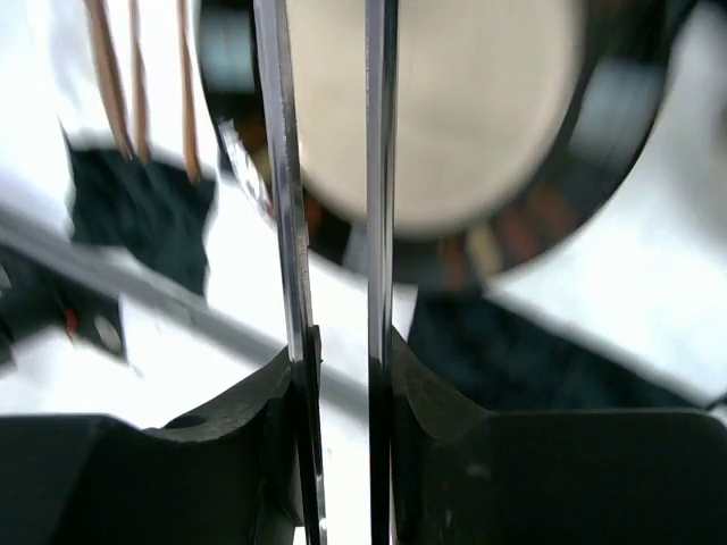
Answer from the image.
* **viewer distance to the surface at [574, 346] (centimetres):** 24
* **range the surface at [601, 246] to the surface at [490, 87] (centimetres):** 9
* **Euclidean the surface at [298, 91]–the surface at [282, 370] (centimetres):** 18
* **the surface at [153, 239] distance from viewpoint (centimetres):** 35
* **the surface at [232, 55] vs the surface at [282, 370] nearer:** surface at [282, 370]
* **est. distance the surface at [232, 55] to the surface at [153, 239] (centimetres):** 17
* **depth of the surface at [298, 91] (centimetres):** 24
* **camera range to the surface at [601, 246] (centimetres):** 21
